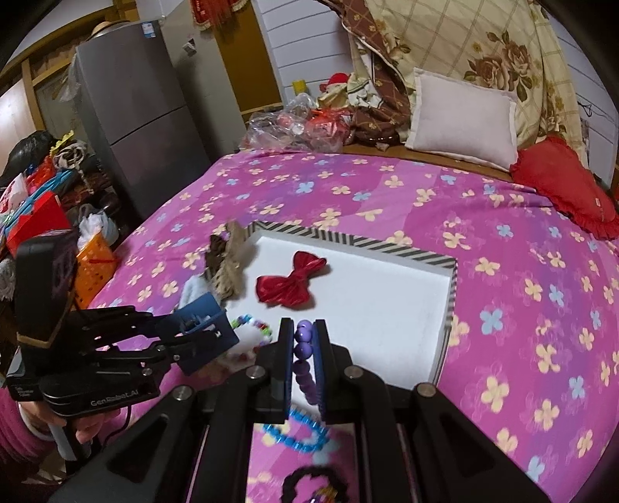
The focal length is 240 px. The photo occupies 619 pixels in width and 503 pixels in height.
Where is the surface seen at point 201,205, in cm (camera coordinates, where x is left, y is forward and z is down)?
(27.9, 62.4, -17.1)

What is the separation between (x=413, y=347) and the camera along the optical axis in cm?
22.6

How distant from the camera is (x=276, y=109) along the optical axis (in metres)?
0.887

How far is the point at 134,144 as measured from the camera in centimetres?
91.0

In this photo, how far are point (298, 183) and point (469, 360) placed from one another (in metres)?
0.497

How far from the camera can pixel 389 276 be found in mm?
299

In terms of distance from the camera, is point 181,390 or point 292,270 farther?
point 292,270

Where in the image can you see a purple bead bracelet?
(304, 352)

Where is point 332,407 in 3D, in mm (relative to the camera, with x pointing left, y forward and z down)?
(-11, 66, 46)

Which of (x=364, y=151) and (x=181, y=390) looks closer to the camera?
(x=181, y=390)

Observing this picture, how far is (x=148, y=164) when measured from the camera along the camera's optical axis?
1.027 metres

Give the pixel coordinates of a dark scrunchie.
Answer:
(313, 483)

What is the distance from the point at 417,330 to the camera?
23.8 cm

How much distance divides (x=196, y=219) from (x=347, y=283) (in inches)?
17.57

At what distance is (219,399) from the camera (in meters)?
0.063

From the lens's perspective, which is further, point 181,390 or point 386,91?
point 386,91

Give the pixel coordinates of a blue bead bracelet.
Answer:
(298, 435)

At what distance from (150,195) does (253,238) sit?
1081 millimetres

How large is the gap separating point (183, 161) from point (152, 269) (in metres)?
1.055

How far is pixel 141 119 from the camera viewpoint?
2.907 ft
